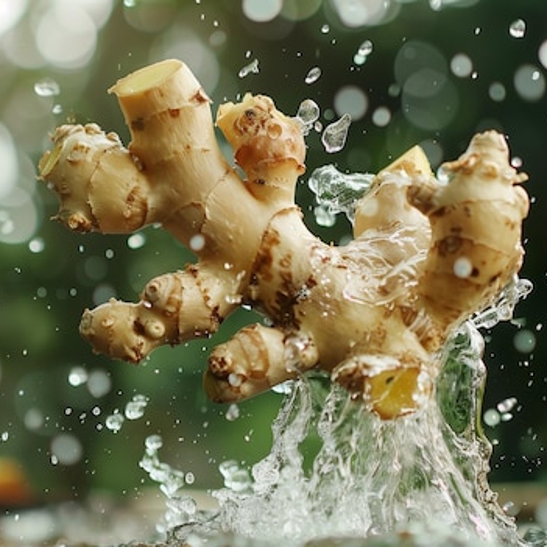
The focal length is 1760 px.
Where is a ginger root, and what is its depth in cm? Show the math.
Pixel: (273, 247)
Edge pixels: (44, 176), (493, 298)
Size in the image = √((493 - 44)² + (298 - 176)²) = 465 px
Actual size ≈ 13.0 cm
Depth = focal length × actual size / size in the image = 1760 × 13.0 / 465 = 49.2 cm
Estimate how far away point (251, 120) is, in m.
0.500
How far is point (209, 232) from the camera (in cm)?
49.6
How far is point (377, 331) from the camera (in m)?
0.488
